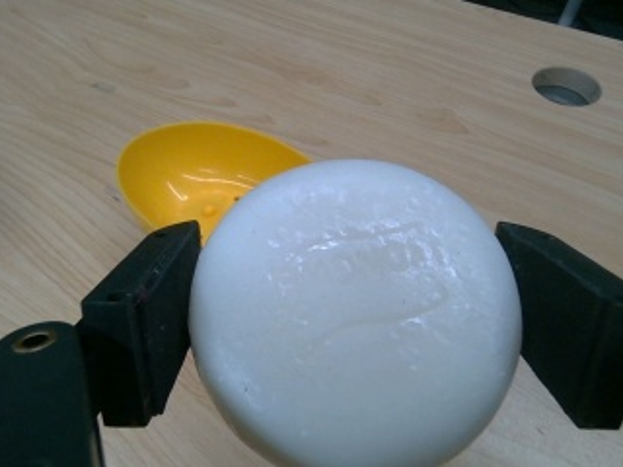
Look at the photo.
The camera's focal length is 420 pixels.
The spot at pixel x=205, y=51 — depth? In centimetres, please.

Approximately 37.3 centimetres.

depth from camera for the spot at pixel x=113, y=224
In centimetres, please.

Approximately 26.4 centimetres.

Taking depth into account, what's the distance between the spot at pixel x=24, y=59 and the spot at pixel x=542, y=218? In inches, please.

Approximately 17.4 inches.

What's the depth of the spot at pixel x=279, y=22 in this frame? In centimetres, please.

Approximately 39.4 centimetres.

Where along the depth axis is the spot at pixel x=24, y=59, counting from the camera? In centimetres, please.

Approximately 37.9 centimetres.

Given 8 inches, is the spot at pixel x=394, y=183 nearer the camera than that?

Yes.

